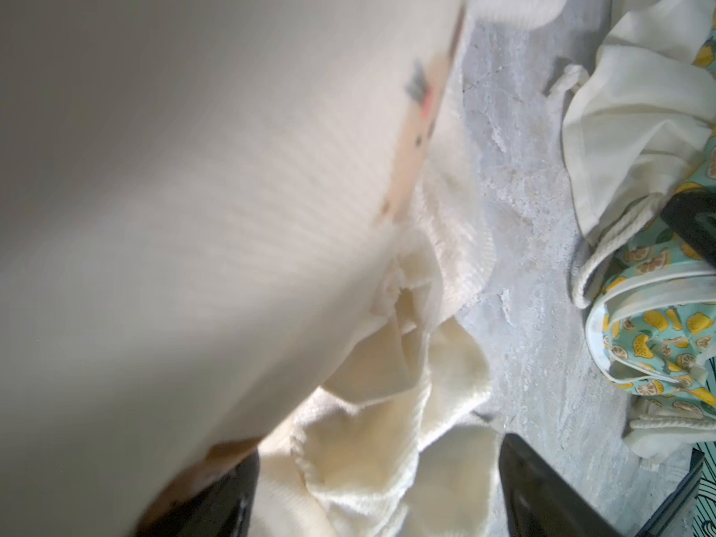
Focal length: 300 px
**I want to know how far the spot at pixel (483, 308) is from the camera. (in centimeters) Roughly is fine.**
17 cm

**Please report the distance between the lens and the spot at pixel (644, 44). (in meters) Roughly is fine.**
0.18 m

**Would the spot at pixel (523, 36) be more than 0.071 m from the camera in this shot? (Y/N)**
Y

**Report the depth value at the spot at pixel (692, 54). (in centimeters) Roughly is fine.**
19 cm

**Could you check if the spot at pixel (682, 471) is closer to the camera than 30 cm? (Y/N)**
N

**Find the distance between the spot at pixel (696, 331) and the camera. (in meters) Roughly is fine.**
0.21 m

